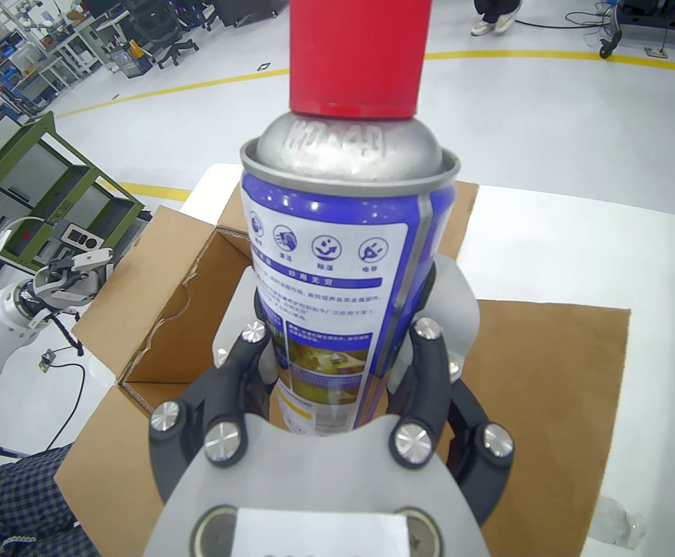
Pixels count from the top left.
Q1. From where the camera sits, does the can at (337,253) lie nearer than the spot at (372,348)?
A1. Yep

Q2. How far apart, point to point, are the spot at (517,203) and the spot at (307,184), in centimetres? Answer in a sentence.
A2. The estimated distance from the spot at (307,184) to the spot at (517,203) is 48.3 cm.

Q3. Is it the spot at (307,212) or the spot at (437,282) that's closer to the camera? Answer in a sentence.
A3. Of the two, the spot at (307,212) and the spot at (437,282), the one nearest the camera is the spot at (307,212).

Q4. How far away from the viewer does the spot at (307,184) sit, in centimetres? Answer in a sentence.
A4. The camera is separated from the spot at (307,184) by 5.6 cm.

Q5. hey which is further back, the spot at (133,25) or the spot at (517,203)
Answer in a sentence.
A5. Between the spot at (133,25) and the spot at (517,203), the more distant from the lens is the spot at (133,25).

